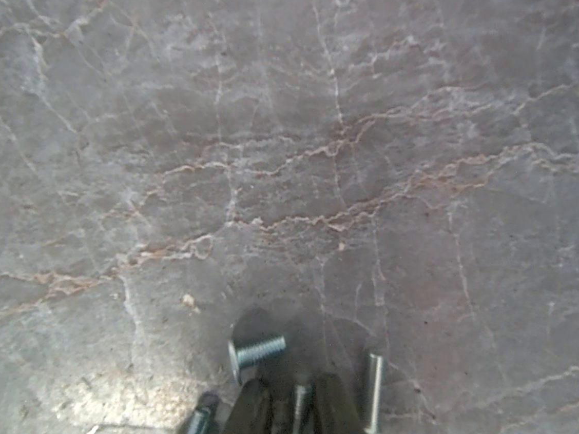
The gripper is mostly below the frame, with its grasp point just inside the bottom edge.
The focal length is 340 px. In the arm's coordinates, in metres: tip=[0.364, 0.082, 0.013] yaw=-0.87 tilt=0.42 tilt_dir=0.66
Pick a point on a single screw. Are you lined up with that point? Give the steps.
Single screw: pixel (295, 418)
Going straight down, the gripper lands at: (295, 396)
Gap right in the image ≈ 0.000 m
Gap up in the image ≈ 0.006 m, ignoring height (the point only appears below the landing spot because of the viewpoint)
Image right, in the arm's axes = (cos(yaw), sin(yaw)) = (cos(-0.87), sin(-0.87)) = (0.645, -0.764)
Image up, in the arm's axes = (-sin(yaw), cos(yaw)) = (0.764, 0.645)
Move = gap right × image right + gap up × image up = 0.000 × (0.645, -0.764) + 0.006 × (0.764, 0.645) = (0.005, 0.004) m
New position = tip + move = (0.364, 0.082) + (0.005, 0.004) = (0.369, 0.086) m
Distance to move = √(0.005² + 0.004²) = 0.006 m
Lined up (within 0.02 m)? 0.006 < 0.02, so yes
